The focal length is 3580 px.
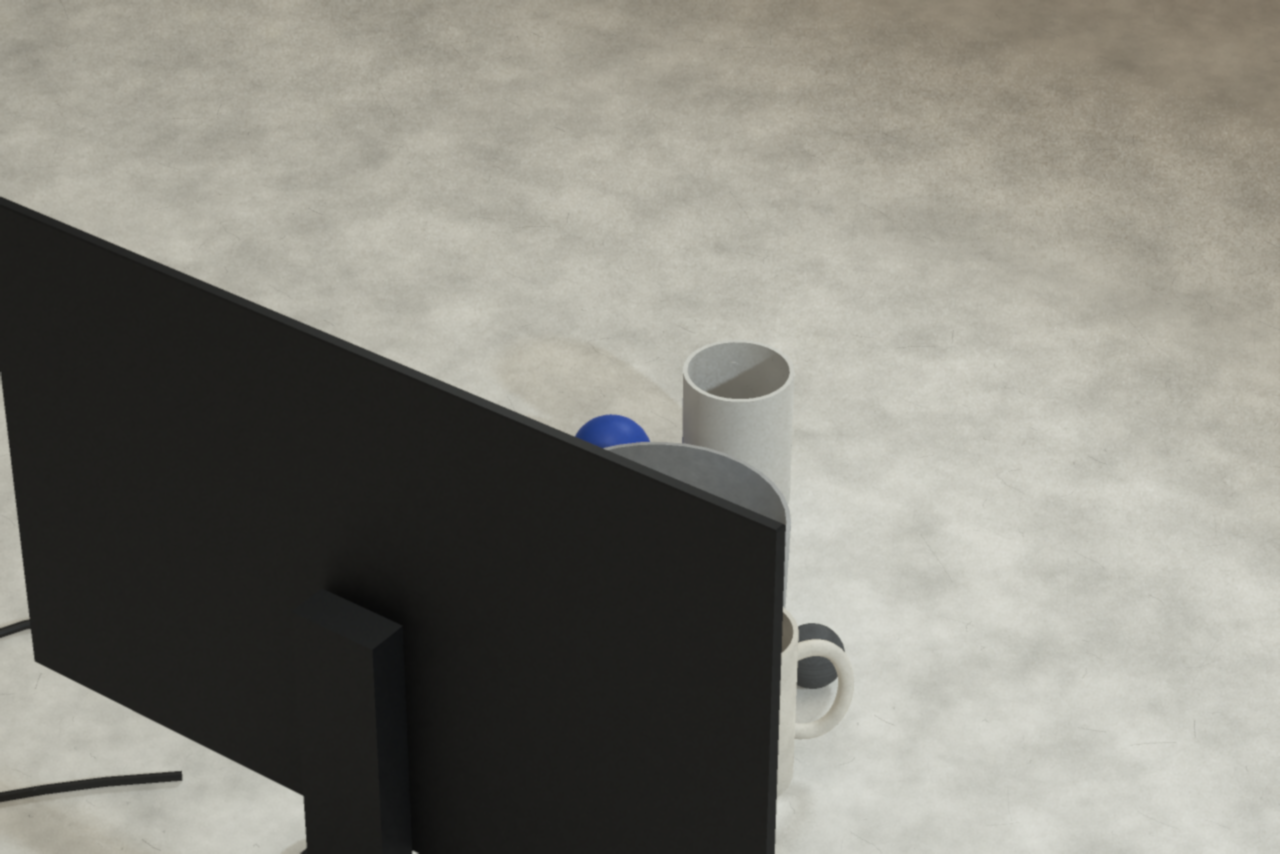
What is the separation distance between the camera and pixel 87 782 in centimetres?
219.0

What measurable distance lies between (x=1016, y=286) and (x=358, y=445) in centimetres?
94.9

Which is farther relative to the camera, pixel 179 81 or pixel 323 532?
pixel 179 81

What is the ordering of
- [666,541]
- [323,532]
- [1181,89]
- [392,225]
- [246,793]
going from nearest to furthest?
[666,541] < [323,532] < [246,793] < [392,225] < [1181,89]

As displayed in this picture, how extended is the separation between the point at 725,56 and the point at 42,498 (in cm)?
108.1

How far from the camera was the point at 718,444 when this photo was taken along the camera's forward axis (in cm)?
238.3

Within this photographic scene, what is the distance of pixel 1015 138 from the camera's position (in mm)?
2848

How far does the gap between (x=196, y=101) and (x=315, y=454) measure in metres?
1.093

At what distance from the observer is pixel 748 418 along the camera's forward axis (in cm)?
236.8

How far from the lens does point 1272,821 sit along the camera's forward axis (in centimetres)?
217.4

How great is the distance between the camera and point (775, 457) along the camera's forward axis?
2.398 meters

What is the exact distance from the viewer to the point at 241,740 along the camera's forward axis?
2013 mm

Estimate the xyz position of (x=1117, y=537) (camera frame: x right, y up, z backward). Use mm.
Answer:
(322, -74, -2411)

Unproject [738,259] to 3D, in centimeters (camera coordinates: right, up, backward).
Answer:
(7.4, 12.6, -269.8)

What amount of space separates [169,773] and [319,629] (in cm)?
35.9

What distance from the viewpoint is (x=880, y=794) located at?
219.3cm

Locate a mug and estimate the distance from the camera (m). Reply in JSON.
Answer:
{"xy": [742, 405], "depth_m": 2.362}

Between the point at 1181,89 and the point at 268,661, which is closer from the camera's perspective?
the point at 268,661
